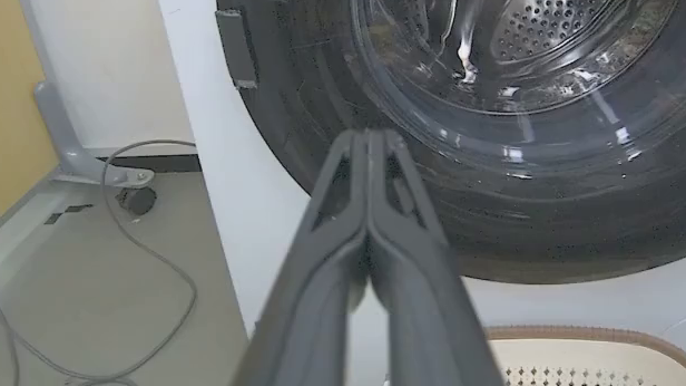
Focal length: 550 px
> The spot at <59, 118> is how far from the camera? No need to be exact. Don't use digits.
One hundred ten centimetres.
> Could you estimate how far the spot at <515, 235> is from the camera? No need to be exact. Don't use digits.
Forty-eight centimetres.
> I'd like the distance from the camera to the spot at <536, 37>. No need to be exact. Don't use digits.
Forty-five centimetres.
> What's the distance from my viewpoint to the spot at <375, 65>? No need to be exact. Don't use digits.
Forty-six centimetres.
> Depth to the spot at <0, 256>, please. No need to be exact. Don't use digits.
One hundred four centimetres.
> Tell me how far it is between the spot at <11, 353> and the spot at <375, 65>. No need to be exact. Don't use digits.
Seventy-three centimetres.
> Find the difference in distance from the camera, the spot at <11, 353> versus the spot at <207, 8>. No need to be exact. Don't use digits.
Forty-three centimetres.
